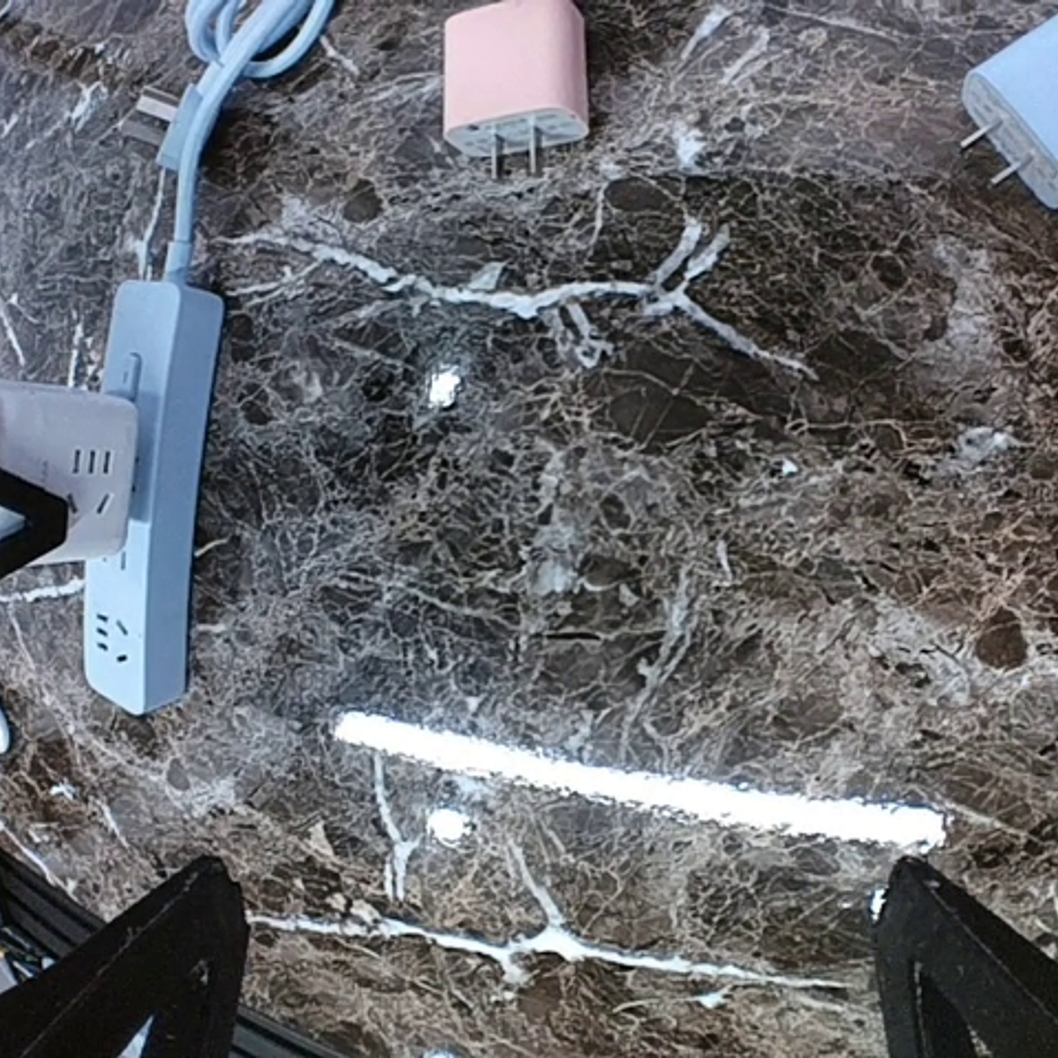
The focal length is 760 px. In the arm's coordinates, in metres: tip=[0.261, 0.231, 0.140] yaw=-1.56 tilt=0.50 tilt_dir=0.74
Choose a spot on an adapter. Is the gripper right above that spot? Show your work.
Adapter: pixel (516, 54)
Where the gripper would land: (716, 673)
Offset right in the picture: about -0.050 m
Offset up in the picture: about 0.183 m
Picture right, in the arm's axes = (cos(yaw), sin(yaw)) = (cos(-1.56), sin(-1.56)) = (0.011, -1.000)
Picture up, in the arm's axes = (-sin(yaw), cos(yaw)) = (1.000, 0.011)
Move = offset right * picture right + offset up * picture up = -0.050 * (0.011, -1.000) + 0.183 * (1.000, 0.011) = (0.182, 0.052) m
New position = tip + move = (0.261, 0.231) + (0.182, 0.052) = (0.443, 0.283) m
Distance to move = sqrt(0.182^2 + 0.052^2) = 0.189 m
Lined up (within 0.02 m)? 0.189 >= 0.02, so no
